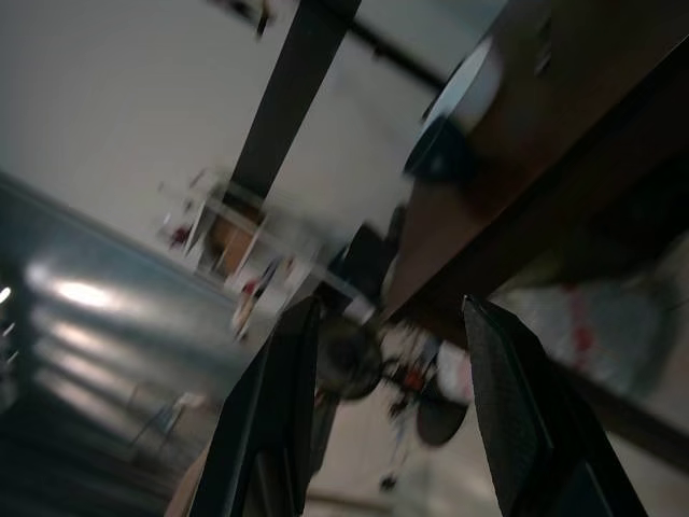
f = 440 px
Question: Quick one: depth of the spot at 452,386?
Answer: Roughly 123 cm from the viewpoint.

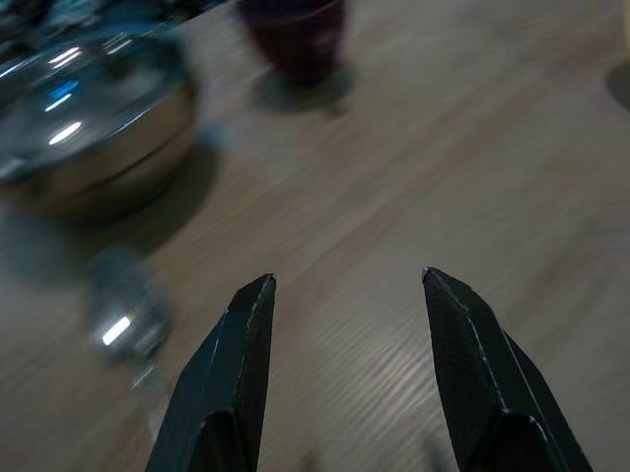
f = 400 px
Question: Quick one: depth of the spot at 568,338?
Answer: Roughly 18 cm from the viewpoint.

